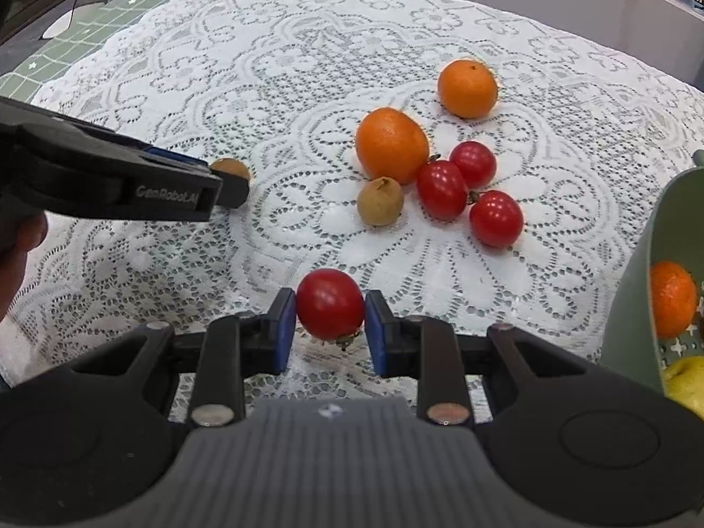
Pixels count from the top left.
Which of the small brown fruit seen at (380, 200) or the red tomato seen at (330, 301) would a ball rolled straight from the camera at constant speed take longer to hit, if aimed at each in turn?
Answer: The small brown fruit
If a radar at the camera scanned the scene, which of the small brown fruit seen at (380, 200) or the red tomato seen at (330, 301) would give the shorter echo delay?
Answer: The red tomato
